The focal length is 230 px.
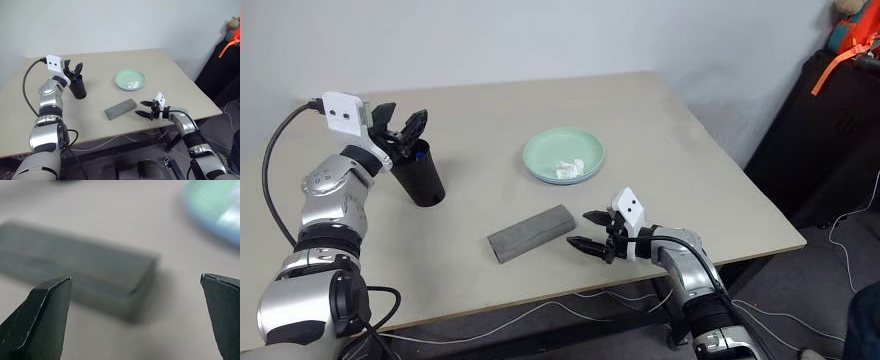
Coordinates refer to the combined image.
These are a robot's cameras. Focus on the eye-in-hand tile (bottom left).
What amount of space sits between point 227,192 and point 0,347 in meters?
0.29

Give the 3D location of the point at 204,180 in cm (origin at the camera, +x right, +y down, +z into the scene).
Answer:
(10.1, -10.7, 27.7)

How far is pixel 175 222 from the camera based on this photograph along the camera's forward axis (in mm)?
250

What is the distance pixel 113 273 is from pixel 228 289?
0.277 ft

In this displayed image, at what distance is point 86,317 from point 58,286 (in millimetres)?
88

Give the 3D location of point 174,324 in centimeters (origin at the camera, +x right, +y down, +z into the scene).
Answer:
(3.6, 3.6, 15.9)

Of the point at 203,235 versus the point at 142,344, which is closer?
the point at 142,344

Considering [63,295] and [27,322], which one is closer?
[27,322]

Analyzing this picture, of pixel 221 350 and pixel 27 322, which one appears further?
pixel 221 350

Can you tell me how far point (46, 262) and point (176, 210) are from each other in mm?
168

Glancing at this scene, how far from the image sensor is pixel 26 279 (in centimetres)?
18.5

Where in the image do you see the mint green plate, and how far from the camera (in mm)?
[213, 189], 277 mm

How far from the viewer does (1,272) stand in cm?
19.7

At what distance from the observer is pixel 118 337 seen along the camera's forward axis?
0.15m

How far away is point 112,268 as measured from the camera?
0.16 m

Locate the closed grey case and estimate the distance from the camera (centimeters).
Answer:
(66,267), 16.3 centimeters

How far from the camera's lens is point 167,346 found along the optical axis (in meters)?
0.15

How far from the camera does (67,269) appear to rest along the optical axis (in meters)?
0.16

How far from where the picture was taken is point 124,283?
14.7 centimetres
